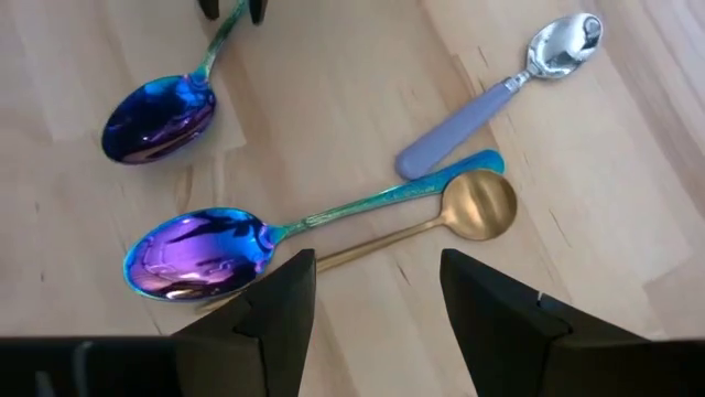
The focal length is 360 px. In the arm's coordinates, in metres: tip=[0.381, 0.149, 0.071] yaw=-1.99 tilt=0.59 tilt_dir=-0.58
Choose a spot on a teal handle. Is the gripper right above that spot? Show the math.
Teal handle: at (486, 160)
Going straight down, the gripper lands at: (352, 270)
Error right in the picture: about 0.080 m
Error up in the picture: about 0.064 m
Picture right, in the arm's axes = (cos(yaw), sin(yaw)) = (cos(-1.99), sin(-1.99)) = (-0.407, -0.913)
Picture up, in the arm's axes = (-sin(yaw), cos(yaw)) = (0.913, -0.407)
Move = error right * picture right + error up * picture up = 0.080 * (-0.407, -0.913) + 0.064 * (0.913, -0.407) = (0.026, -0.099) m
New position = tip + move = (0.381, 0.149) + (0.026, -0.099) = (0.407, 0.050) m
Length of the move = sqrt(0.026^2 + (-0.099)^2) = 0.102 m
Lined up (within 0.02 m)? 0.102 >= 0.02, so no
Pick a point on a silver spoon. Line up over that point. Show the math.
Silver spoon: at (564, 44)
Going straight down, the gripper lands at: (352, 270)
Error right in the picture: about 0.131 m
Error up in the picture: about 0.137 m
Picture right, in the arm's axes = (cos(yaw), sin(yaw)) = (cos(-1.99), sin(-1.99)) = (-0.407, -0.913)
Picture up, in the arm's axes = (-sin(yaw), cos(yaw)) = (0.913, -0.407)
Move = error right * picture right + error up * picture up = 0.131 * (-0.407, -0.913) + 0.137 * (0.913, -0.407) = (0.072, -0.175) m
New position = tip + move = (0.381, 0.149) + (0.072, -0.175) = (0.453, -0.026) m
Length of the move = sqrt(0.072^2 + (-0.175)^2) = 0.189 m
Lined up to begin with (within 0.02 m)? 0.189 >= 0.02, so no
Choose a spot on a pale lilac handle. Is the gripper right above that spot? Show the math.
Pale lilac handle: at (436, 143)
Going straight down, the gripper lands at: (352, 270)
Error right in the picture: about 0.048 m
Error up in the picture: about 0.072 m
Picture right, in the arm's axes = (cos(yaw), sin(yaw)) = (cos(-1.99), sin(-1.99)) = (-0.407, -0.913)
Picture up, in the arm's axes = (-sin(yaw), cos(yaw)) = (0.913, -0.407)
Move = error right * picture right + error up * picture up = 0.048 * (-0.407, -0.913) + 0.072 * (0.913, -0.407) = (0.046, -0.073) m
New position = tip + move = (0.381, 0.149) + (0.046, -0.073) = (0.427, 0.076) m
Length of the move = sqrt(0.046^2 + (-0.073)^2) = 0.086 m
Lined up (within 0.02 m)? 0.086 >= 0.02, so no
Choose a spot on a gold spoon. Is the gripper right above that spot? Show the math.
Gold spoon: at (478, 211)
Going straight down, the gripper lands at: (352, 270)
Error right in the picture: about 0.067 m
Error up in the picture: about 0.031 m
Picture right, in the arm's axes = (cos(yaw), sin(yaw)) = (cos(-1.99), sin(-1.99)) = (-0.407, -0.913)
Picture up, in the arm's axes = (-sin(yaw), cos(yaw)) = (0.913, -0.407)
Move = error right * picture right + error up * picture up = 0.067 * (-0.407, -0.913) + 0.031 * (0.913, -0.407) = (0.001, -0.074) m
New position = tip + move = (0.381, 0.149) + (0.001, -0.074) = (0.382, 0.075) m
Length of the move = sqrt(0.001^2 + (-0.074)^2) = 0.074 m
Lined up (within 0.02 m)? 0.074 >= 0.02, so no
